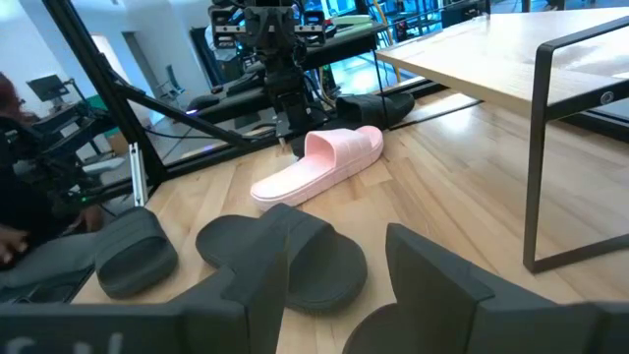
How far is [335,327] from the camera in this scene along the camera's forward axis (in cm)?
26.5

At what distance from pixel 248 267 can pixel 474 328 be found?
0.05 meters

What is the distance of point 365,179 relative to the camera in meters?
0.47

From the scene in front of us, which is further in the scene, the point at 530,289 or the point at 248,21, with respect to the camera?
the point at 248,21

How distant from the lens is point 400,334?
0.692 feet

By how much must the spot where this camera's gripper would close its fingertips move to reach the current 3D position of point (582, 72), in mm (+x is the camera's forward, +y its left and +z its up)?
(78, -150, 82)

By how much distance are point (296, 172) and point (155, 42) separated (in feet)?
12.56

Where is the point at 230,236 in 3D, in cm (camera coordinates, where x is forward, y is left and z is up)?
(39.2, 10.1, -7.0)

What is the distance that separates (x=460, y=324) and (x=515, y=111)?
0.646ft

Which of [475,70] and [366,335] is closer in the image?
[366,335]

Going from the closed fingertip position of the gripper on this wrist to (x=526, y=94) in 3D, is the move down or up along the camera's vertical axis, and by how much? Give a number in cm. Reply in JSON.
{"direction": "up", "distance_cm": 7.4}

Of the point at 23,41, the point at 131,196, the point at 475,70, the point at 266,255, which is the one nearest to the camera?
the point at 266,255

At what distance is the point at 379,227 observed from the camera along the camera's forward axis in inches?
14.30

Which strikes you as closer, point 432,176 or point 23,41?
point 432,176

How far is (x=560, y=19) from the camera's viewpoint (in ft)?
1.18

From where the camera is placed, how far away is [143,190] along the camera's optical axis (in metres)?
0.69

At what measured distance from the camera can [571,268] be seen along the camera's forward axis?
0.25 metres

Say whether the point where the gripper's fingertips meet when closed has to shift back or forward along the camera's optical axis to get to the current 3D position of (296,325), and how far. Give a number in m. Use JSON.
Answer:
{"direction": "forward", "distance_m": 0.170}

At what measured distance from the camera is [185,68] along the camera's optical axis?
12.266ft

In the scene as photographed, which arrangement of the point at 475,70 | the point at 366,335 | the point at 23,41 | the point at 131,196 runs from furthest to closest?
the point at 23,41 > the point at 131,196 > the point at 475,70 > the point at 366,335

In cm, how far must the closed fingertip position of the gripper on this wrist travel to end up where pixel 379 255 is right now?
23.0

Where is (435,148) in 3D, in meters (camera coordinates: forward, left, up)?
(0.485, -0.188, 0.046)

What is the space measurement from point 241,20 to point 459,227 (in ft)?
1.48

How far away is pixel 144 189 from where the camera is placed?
69.3 cm

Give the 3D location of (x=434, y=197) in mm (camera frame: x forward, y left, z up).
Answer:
(382, -147, -22)

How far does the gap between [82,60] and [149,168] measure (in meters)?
0.25

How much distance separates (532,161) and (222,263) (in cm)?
30.5
